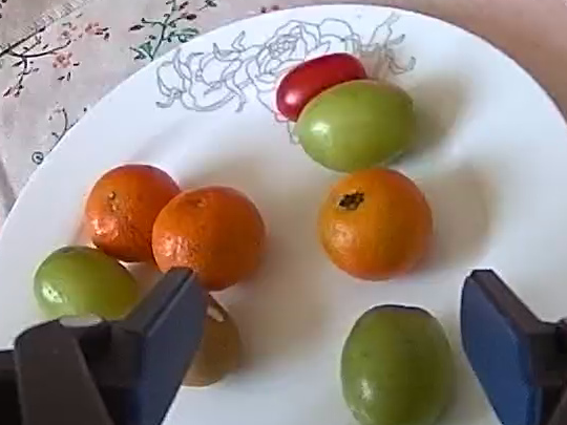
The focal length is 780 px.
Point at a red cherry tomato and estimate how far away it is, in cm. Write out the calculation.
Position in the image: (299, 85)
Edge pixels: (276, 104), (355, 56)
Size in pixels = √((355 - 276)² + (104 - 56)²) = 92 px
Physical size ≈ 3.2 cm
Distance from the camera = focal length · physical size / size in pixels = 780 · 3.2 / 92 = 27.1 cm
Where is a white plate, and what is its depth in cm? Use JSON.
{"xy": [498, 161], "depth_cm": 23.3}
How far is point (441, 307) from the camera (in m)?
0.214
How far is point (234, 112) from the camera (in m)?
0.290
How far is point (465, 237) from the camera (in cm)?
22.4
